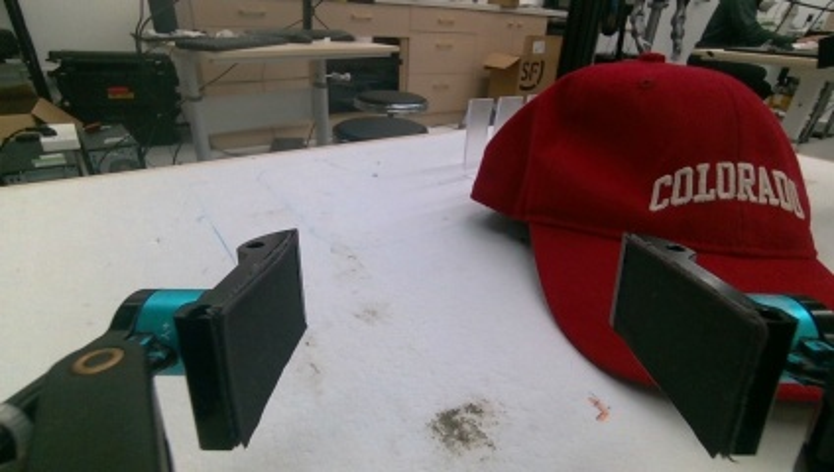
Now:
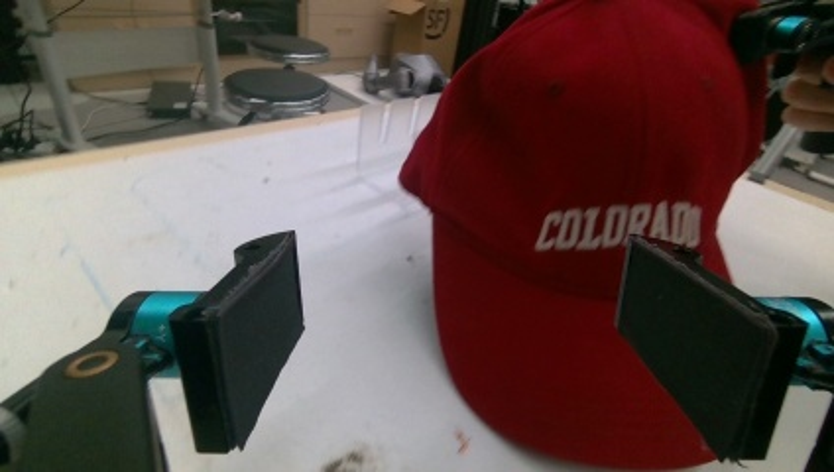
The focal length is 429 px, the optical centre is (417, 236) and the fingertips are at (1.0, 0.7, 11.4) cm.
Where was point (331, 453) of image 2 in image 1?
[447, 401]
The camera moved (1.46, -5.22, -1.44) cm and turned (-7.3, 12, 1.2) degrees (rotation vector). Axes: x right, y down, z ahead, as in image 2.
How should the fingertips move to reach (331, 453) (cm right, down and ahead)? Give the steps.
Match in image 1: (447, 401)
Lens distortion: small
With the camera's turn undone = (447, 401) rotated by (7.3, -12, -1.2) degrees = (360, 342)
Parallax in y = 342 - 453 = -111 px
Pixels from centre = 342 - 236 = 106 px
Depth = (focal length * move down - pixels from centre * move ahead) / parallax = (429 * (-5.22) - 106 * (-1.44)) / (-111) = (-2239.38 - (-152.64)) / (-111) = -2086.74 / (-111) = 18.8 cm
Right of the camera = (x - centre x) * depth / focal length = (331 - 417) * 18.8 / 429 = -3.8 cm
Down from the camera = (y - centre y) * depth / focal length = (453 - 236) * 18.8 / 429 = 9.5 cm
Offset = (right, down, depth) - fingertips = (-3.8, 9.5, 18.8) - (1.0, 0.7, 11.4) = (-4.8, 8.8, 7.4) cm
Would the fingertips close on that exact spot? no
